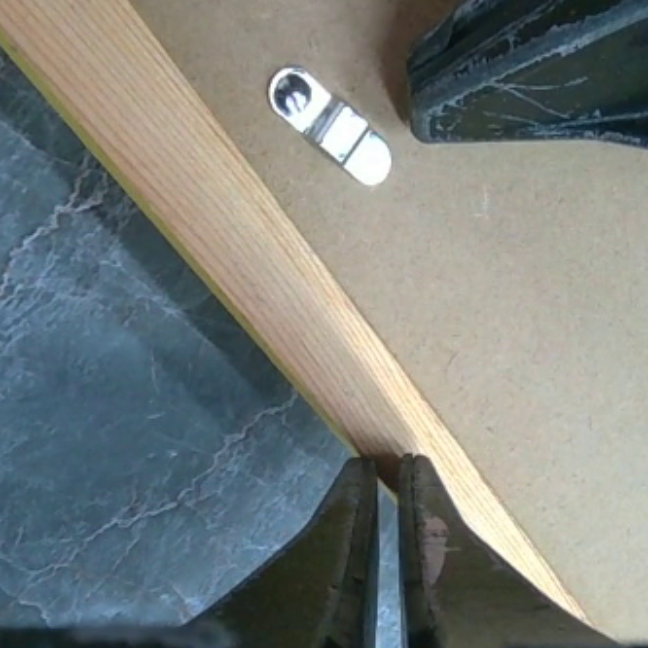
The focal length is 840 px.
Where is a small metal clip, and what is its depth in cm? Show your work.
Location: (318, 113)
Opposite edges: (274, 78), (387, 171)
Size in pixels = √((387 - 274)² + (171 - 78)²) = 146 px
Actual size ≈ 2.3 cm
Depth = focal length × actual size / size in pixels = 840 × 2.3 / 146 = 13.2 cm
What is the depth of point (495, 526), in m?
0.171
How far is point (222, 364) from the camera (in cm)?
14.8
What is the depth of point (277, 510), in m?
0.164
